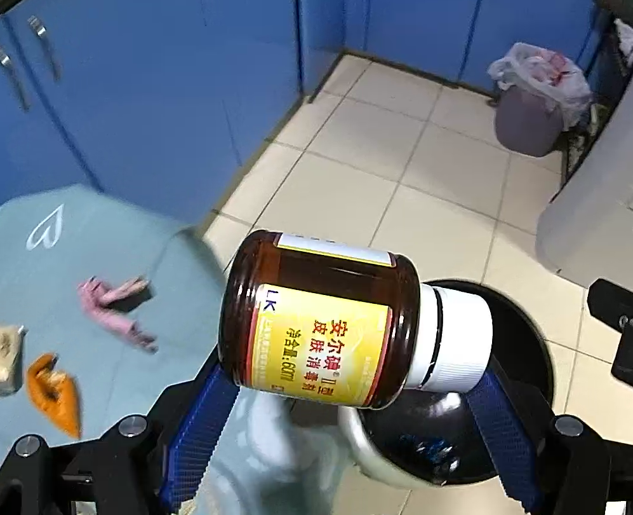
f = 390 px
**Find the distance between the spot at pixel (453,217) and the camera. (in inches) Reply in plain English.**
Maybe 40 inches.

**Range to the spot at pixel (98,162)? (in inches) Reply in plain English.**
Somewhere near 23 inches.

**Camera-to-spot at pixel (291,246) range? (in inches) Reply in plain English.**
4 inches, roughly.

**Say how far the spot at pixel (305,9) is from the spot at pixel (291,246). (in inches) Reply in plain English.**
Around 44 inches.

**At what distance from the camera does the spot at pixel (261,339) appear? (in inches) Reply in plain English.**
Depth: 3 inches.

**What is the distance between the spot at pixel (453,217) and the spot at pixel (123,237), measured point to point? (in inches) Reply in plain English.**
It's about 36 inches.

